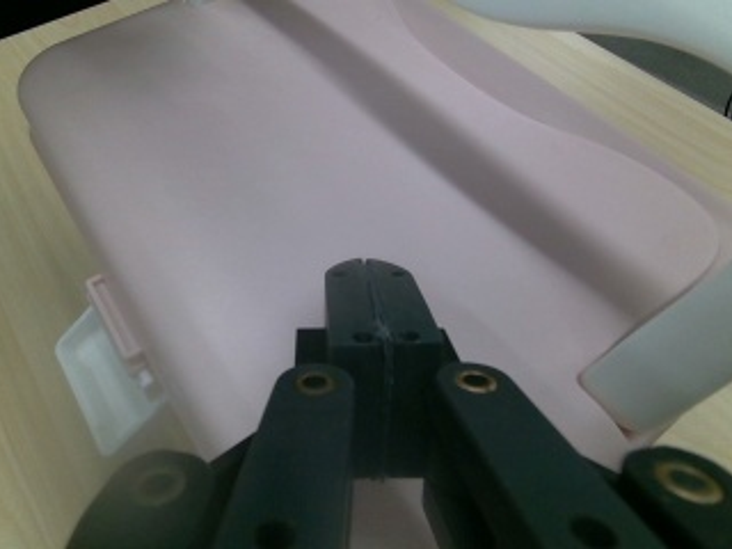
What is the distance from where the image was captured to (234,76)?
154 millimetres

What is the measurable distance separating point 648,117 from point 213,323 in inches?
15.89

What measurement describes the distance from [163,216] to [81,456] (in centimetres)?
18.6

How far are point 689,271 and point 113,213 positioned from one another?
0.132 metres

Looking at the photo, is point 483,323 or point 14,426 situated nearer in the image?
point 483,323

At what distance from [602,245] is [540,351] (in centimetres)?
3.4

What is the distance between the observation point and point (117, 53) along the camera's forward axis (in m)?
0.158

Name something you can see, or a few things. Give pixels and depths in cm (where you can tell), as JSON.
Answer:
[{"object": "lid", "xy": [293, 172], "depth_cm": 12.5}, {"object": "latch", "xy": [104, 371]}]

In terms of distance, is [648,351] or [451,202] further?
[451,202]

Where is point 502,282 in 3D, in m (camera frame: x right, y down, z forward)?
(0.028, 0.002, 0.106)

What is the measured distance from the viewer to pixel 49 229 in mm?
304

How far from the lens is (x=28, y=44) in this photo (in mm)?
406

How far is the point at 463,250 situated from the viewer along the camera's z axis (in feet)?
0.367

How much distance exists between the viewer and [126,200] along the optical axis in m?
0.114

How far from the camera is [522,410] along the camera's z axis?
0.205ft

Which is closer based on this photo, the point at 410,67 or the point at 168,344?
the point at 168,344

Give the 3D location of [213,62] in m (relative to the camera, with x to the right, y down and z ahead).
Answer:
(-0.050, -0.069, 0.158)

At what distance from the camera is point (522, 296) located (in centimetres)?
10.5
